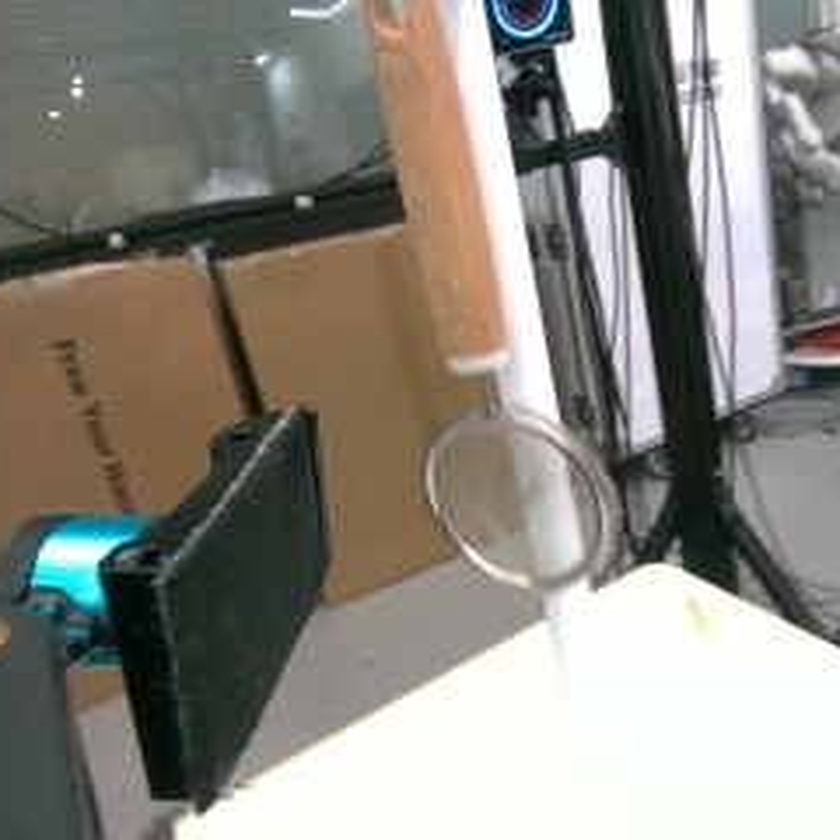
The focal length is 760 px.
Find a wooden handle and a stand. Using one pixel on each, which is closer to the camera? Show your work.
Wooden handle: at (432, 152), depth ≈ 21.6 cm
Stand: at (701, 516), depth ≈ 145.9 cm
Comparison: 21.6 < 145.9
Closer to the camera: wooden handle
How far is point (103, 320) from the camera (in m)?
1.642
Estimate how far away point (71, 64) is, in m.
2.132
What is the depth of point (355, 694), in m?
1.747
